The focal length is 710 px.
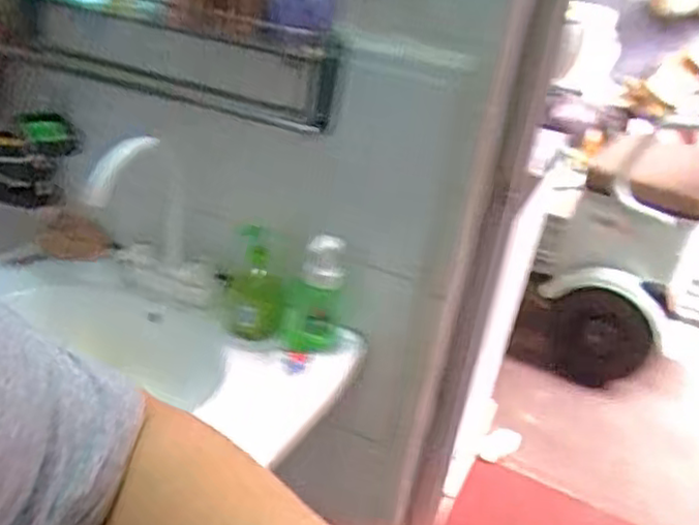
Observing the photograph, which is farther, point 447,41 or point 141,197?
point 141,197

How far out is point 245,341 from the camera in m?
1.047

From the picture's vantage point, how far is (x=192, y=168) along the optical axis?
1038 millimetres

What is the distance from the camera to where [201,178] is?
1039 mm

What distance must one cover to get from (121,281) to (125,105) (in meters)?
0.286

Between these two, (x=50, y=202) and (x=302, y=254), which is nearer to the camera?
(x=302, y=254)

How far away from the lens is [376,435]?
46.90 inches

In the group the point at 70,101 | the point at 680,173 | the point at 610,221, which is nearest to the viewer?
the point at 70,101

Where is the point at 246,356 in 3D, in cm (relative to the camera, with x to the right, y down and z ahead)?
(-15.0, 13.6, 103.9)

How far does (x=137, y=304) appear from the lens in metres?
1.135

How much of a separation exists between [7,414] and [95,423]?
5.4cm

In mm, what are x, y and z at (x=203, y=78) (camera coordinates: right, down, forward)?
(-201, -254, 981)

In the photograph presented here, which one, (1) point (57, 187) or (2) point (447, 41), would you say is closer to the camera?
(2) point (447, 41)

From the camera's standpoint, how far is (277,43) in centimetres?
85.7

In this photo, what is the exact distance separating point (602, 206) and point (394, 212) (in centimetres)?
122.8

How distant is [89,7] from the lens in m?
1.008

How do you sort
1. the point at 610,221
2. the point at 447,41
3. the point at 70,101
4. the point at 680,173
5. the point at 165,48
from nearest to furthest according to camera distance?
1. the point at 447,41
2. the point at 165,48
3. the point at 70,101
4. the point at 680,173
5. the point at 610,221

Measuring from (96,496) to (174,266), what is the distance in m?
0.835

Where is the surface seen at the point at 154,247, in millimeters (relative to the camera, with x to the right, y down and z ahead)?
(-311, -24, 1139)

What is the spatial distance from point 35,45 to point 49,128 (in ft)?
0.416

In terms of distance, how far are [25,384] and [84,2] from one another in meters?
0.876

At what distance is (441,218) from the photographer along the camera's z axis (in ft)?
3.955

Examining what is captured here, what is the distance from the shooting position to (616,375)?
231.0 cm
